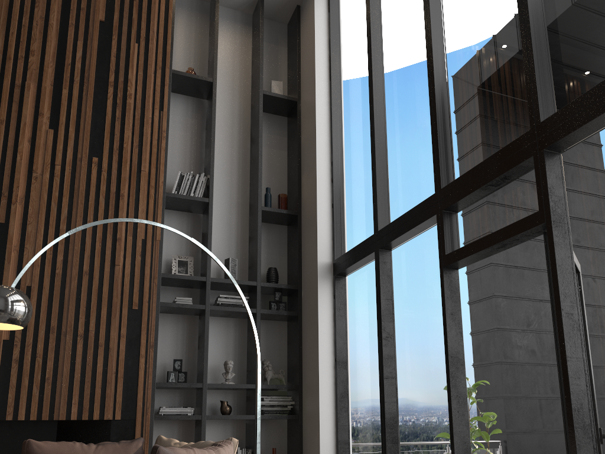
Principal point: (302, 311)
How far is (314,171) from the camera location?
5278mm

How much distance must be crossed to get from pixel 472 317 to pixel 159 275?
4153 millimetres

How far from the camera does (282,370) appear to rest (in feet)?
17.5

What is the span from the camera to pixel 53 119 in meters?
4.63

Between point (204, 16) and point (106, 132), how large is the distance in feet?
7.27

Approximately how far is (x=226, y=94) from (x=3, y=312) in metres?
4.11

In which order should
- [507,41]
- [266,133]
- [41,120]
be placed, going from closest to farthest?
[507,41] → [41,120] → [266,133]

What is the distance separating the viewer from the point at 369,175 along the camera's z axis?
471 cm

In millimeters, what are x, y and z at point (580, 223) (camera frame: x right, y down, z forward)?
(1376, -436, 2560)

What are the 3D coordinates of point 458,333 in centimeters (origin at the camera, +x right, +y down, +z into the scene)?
(101, 14, 335)

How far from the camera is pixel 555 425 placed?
6.46 meters

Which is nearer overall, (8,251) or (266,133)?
(8,251)

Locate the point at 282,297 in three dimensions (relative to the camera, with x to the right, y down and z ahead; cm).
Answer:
(-22, -15, 564)

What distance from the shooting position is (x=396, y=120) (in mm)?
4330

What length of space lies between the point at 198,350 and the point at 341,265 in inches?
65.3

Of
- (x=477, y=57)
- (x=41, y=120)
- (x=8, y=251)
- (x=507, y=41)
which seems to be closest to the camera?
(x=507, y=41)

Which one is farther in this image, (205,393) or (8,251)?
(205,393)

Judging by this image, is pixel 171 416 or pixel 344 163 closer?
pixel 171 416

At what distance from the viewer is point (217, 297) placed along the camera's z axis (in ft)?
17.6

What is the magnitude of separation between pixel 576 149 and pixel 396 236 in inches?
60.8

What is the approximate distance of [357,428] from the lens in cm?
458

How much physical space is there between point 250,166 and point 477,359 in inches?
147

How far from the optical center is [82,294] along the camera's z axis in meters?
4.42
